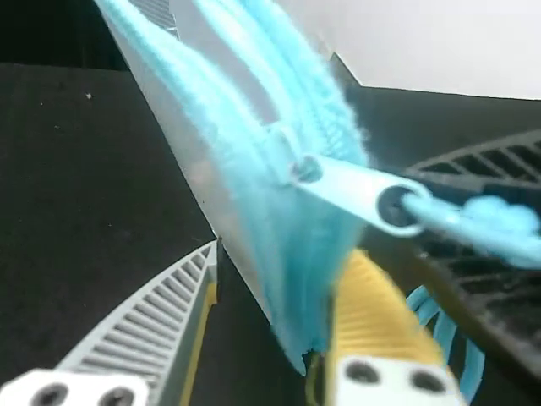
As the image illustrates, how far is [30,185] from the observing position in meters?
0.314

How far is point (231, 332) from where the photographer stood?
0.815ft

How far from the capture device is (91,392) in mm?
72

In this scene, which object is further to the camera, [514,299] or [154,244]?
[154,244]

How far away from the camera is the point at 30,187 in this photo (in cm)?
31.3

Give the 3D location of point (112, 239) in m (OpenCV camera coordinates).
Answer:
(-0.110, 0.031, 0.286)

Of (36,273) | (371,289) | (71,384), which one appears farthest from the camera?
(36,273)

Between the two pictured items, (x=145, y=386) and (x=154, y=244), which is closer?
(x=145, y=386)

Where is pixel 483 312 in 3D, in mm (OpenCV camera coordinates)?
(43, 22, 75)

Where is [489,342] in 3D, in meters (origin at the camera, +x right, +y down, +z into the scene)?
(0.044, 0.028, 0.073)

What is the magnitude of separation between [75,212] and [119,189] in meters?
0.040

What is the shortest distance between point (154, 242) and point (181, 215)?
3.5 cm

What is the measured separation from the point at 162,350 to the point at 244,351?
0.162 metres

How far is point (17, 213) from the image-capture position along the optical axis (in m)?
0.291

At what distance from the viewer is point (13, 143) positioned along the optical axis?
348 millimetres

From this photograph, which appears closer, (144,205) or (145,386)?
(145,386)

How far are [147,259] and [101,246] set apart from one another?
0.035 metres

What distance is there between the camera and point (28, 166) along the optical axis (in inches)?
12.99

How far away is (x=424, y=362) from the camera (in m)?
0.083

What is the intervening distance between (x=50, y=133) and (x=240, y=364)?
0.921 feet

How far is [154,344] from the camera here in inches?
3.64

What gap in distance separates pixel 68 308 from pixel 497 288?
23.8cm

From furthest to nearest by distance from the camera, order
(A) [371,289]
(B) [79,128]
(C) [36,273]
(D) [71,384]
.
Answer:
(B) [79,128]
(C) [36,273]
(A) [371,289]
(D) [71,384]
